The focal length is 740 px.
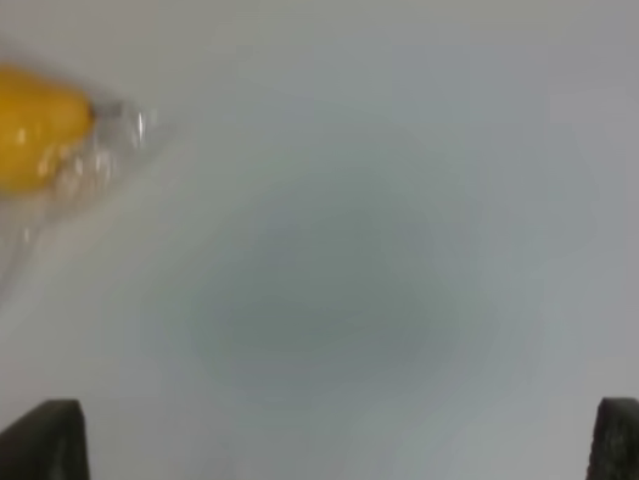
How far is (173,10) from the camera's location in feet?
1.860

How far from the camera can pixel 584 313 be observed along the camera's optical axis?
435 millimetres

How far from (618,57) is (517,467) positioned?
0.325m

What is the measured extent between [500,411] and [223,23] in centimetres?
34.6

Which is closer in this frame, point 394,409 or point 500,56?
point 394,409

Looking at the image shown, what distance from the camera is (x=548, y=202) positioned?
18.85 inches

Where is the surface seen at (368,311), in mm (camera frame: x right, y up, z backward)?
(29, -42, -435)

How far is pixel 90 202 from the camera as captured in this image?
0.476 m

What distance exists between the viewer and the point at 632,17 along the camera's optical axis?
57.9 cm

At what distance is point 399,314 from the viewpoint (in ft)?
1.422

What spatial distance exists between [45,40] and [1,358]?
0.246m

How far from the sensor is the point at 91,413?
39.9 centimetres

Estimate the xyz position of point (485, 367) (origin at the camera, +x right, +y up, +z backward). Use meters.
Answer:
(0.093, -0.071, -0.415)

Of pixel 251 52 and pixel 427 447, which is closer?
pixel 427 447

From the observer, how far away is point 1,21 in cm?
54.9

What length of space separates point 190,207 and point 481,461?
9.18 inches

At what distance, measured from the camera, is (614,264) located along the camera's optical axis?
0.453 m

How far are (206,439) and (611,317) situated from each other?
241 millimetres

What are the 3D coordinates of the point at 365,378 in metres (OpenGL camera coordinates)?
(0.026, -0.077, -0.411)

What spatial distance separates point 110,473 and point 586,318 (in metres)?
0.278
